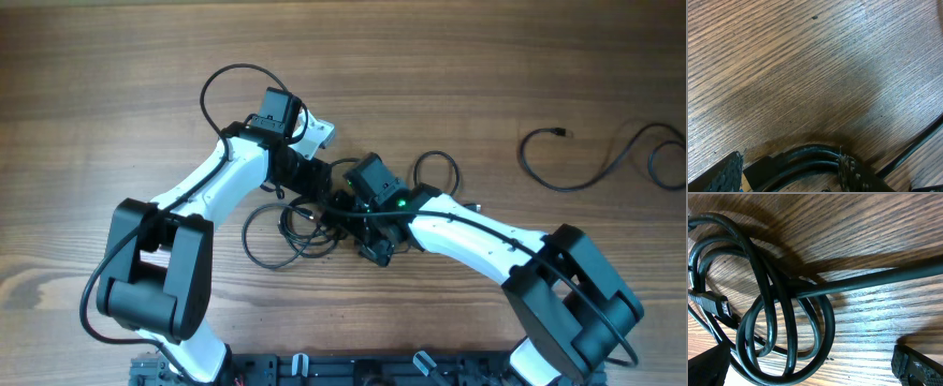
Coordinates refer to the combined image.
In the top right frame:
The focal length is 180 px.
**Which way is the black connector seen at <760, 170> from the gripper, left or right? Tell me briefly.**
From what I can see, left.

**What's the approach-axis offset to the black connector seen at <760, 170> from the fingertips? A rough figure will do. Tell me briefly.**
Roughly 2 cm.

